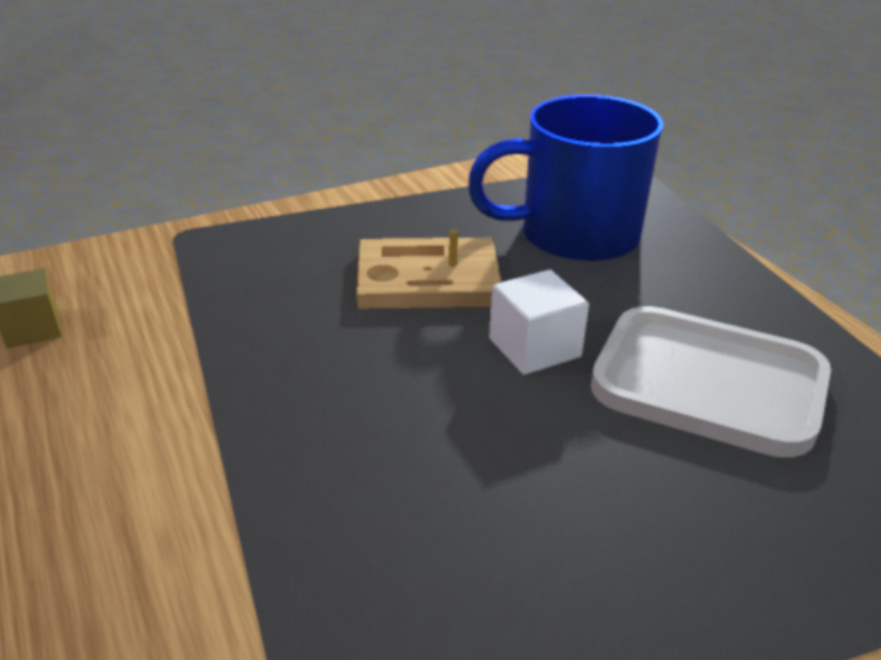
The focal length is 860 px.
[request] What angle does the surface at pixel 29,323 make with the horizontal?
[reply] ~90°
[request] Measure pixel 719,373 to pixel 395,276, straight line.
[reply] ~8.0 inches
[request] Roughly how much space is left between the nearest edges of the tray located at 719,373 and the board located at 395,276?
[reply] ~2.8 inches
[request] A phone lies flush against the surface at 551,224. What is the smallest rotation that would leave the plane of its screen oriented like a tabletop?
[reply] ~89°
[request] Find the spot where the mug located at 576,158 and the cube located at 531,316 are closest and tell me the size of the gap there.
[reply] ~3.0 inches
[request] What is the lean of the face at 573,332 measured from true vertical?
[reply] ~0°
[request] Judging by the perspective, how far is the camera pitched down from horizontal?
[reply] ~35°
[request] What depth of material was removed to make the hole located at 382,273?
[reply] ~0.2 inches
